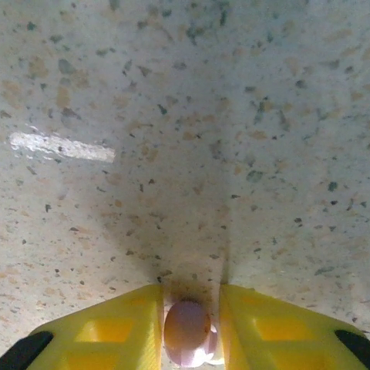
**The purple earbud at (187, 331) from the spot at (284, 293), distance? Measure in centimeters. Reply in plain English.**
It's about 3.0 centimeters.

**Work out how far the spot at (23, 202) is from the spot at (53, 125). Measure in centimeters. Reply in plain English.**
They're about 2.5 centimeters apart.

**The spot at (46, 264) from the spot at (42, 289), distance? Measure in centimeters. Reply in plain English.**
Approximately 1.3 centimeters.

